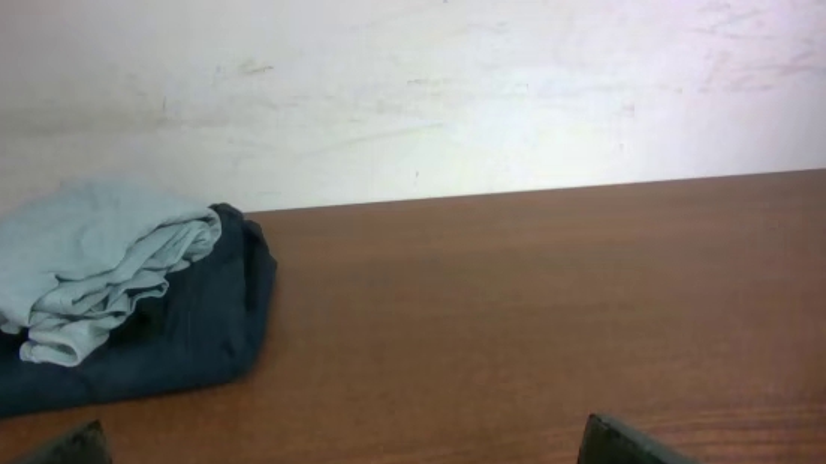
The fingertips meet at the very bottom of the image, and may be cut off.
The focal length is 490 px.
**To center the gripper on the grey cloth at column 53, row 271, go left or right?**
Left.

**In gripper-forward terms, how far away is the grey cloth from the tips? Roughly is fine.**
22 centimetres.

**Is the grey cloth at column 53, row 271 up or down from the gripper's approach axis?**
Down.

